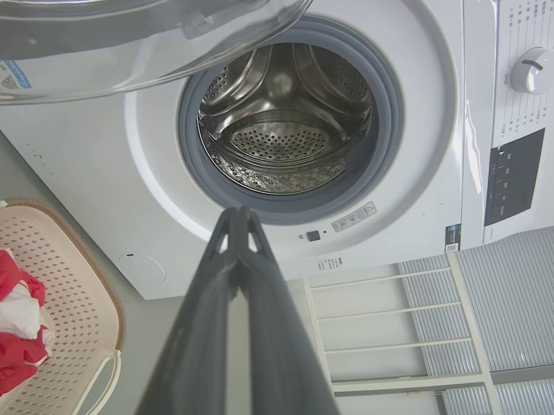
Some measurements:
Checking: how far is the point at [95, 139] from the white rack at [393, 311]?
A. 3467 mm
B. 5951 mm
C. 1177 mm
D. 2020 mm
D
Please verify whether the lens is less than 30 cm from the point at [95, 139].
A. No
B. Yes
A
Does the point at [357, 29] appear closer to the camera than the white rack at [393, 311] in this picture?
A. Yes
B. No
A
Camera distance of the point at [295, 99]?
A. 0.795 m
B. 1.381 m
A
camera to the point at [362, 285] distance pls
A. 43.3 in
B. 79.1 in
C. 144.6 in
B
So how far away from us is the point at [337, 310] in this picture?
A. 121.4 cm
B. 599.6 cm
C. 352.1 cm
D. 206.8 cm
D
